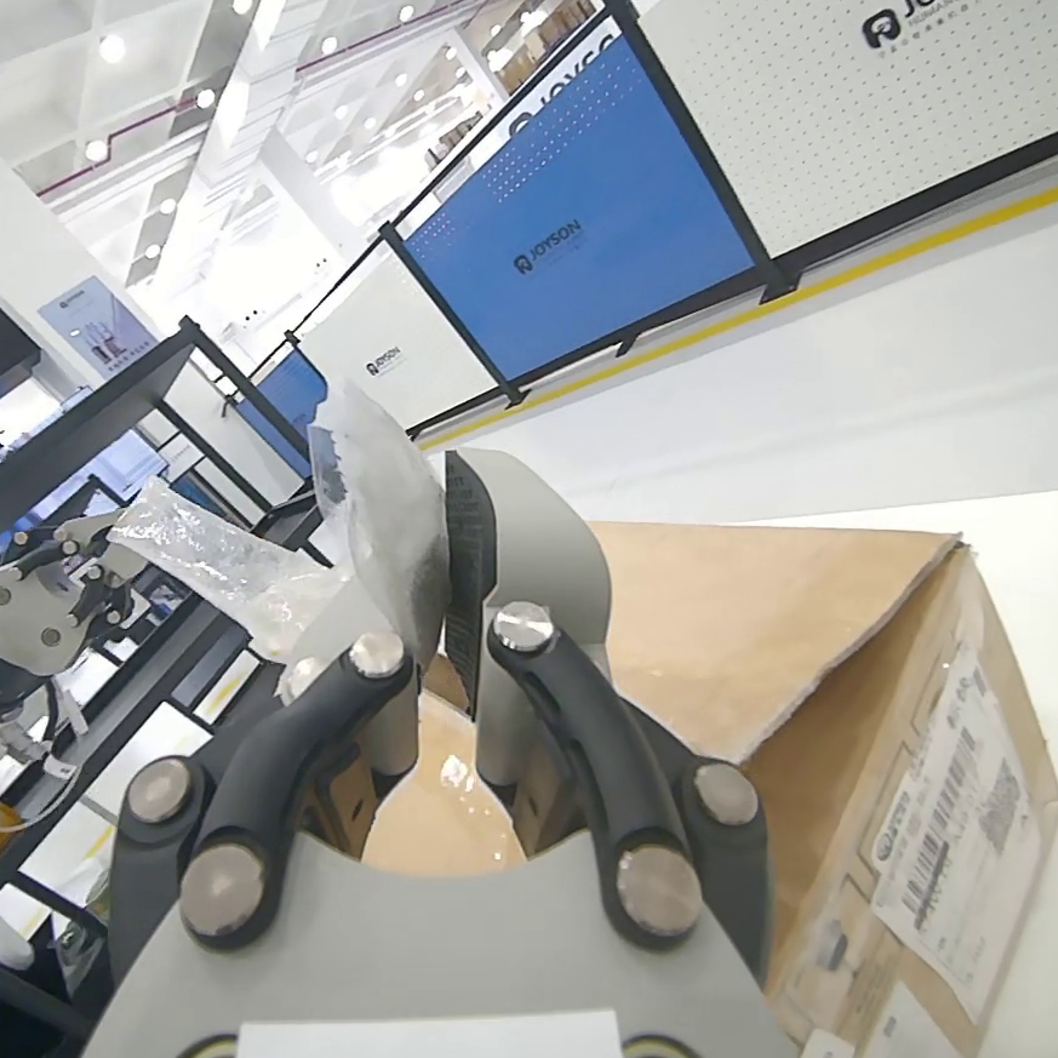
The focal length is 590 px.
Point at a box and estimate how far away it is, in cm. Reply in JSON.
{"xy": [850, 665], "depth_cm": 17.1}
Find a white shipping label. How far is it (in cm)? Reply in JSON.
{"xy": [956, 848], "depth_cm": 17.4}
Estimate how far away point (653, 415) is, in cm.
209.5
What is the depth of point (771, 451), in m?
1.510
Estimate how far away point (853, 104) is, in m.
1.688
